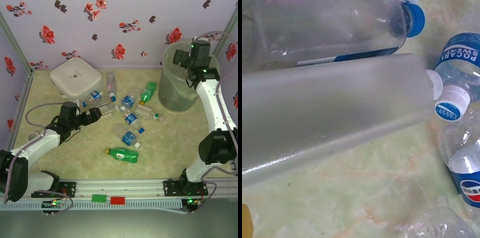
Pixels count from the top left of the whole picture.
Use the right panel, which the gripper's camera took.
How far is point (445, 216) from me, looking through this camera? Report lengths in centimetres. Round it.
22cm
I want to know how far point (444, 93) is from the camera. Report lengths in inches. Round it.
10in
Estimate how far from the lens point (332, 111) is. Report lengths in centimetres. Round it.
16cm
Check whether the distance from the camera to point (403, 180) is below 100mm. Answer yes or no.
no
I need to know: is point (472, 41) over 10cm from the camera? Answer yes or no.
yes
